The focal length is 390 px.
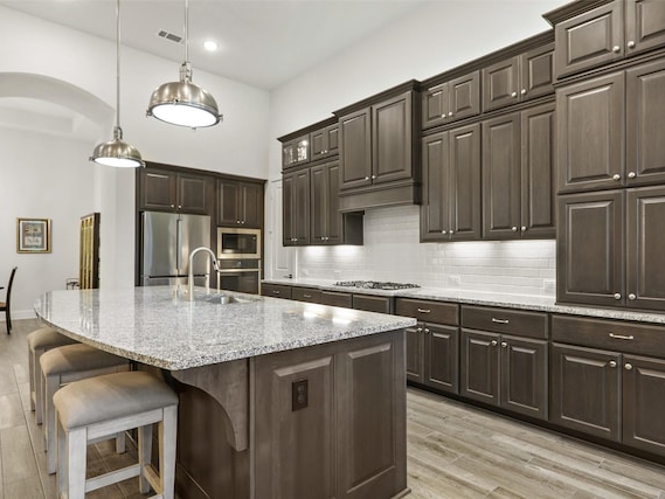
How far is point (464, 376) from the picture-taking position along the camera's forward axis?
10.5 ft

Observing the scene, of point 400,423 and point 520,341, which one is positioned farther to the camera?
point 520,341

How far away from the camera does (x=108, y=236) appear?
5.31 meters

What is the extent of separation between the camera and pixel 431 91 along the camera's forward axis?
3777 mm

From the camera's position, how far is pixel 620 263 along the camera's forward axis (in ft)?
7.98

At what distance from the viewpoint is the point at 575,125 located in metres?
2.64

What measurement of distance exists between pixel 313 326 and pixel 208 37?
181 inches

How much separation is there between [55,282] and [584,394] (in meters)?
9.17

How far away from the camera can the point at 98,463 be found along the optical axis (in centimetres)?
247

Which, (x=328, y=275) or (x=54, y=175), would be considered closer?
(x=328, y=275)

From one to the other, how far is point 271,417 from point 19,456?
2120 mm

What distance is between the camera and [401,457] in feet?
6.72

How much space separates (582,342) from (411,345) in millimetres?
1425

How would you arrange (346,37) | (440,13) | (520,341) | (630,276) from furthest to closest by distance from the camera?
(346,37) > (440,13) > (520,341) > (630,276)

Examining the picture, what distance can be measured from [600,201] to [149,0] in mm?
4719

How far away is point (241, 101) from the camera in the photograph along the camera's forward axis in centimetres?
637

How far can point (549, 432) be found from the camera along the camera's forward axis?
2.74m

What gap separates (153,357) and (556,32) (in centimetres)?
320

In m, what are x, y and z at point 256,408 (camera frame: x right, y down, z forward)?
(-0.29, 0.61, 1.51)

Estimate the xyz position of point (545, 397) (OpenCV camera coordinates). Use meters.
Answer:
(1.49, 1.04, 2.70)

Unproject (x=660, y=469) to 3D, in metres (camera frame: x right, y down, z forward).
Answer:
(1.94, 1.29, 2.26)

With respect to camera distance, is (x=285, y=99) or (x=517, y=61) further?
(x=285, y=99)

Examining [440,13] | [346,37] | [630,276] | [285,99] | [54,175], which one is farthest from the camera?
[54,175]
